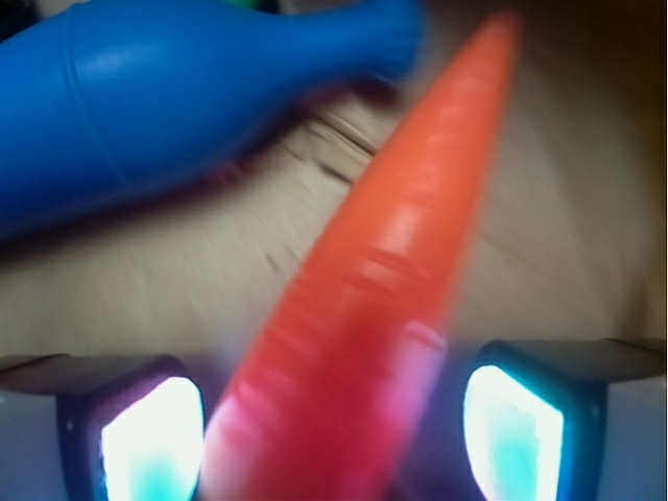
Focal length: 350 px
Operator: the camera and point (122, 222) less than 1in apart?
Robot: No.
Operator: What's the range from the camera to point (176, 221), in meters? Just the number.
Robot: 0.082
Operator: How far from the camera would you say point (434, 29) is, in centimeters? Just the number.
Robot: 8.5
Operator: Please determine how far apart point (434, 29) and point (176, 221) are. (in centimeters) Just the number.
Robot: 8.1
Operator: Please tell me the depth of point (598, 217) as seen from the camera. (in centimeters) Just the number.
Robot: 7.8
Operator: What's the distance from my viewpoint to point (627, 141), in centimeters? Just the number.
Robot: 7.8
